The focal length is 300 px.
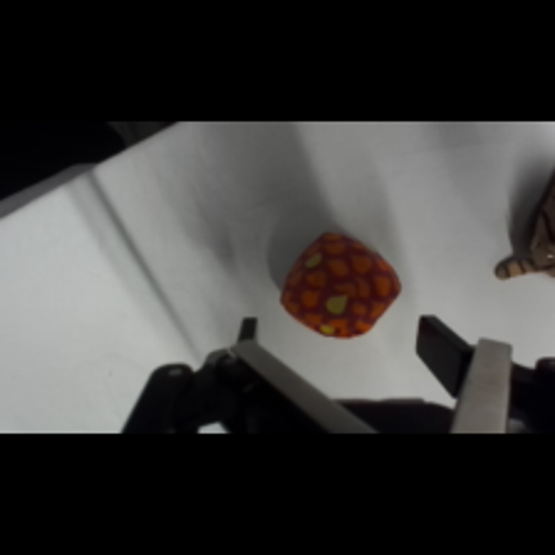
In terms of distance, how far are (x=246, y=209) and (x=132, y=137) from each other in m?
1.057

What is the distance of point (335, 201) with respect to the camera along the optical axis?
0.200 m

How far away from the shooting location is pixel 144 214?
7.91 inches

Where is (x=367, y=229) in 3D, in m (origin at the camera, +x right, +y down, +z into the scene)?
(0.061, -0.036, 0.206)

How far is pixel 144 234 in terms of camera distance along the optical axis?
8.06 inches

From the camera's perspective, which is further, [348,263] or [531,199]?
[531,199]

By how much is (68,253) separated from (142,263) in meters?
0.051

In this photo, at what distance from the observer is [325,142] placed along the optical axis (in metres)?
0.190

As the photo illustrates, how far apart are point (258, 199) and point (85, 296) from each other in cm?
14.3

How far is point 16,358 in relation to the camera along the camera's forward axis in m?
0.230

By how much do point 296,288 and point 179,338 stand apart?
0.361ft

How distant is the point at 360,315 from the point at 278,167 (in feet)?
0.352

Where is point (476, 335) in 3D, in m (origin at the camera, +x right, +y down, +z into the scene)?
(0.152, 0.042, 0.230)

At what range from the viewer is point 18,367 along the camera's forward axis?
232 mm

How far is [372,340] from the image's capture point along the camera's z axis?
230mm

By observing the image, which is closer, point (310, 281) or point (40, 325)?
point (310, 281)

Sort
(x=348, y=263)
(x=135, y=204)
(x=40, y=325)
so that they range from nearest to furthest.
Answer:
1. (x=348, y=263)
2. (x=135, y=204)
3. (x=40, y=325)

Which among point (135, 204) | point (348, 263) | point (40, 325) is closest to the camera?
point (348, 263)

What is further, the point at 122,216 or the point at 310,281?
the point at 122,216

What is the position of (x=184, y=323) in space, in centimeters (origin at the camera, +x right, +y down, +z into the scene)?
(-7.0, 3.2, 22.4)

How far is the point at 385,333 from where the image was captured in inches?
8.98

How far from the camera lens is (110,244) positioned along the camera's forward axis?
0.206m

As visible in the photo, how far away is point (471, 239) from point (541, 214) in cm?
4.1
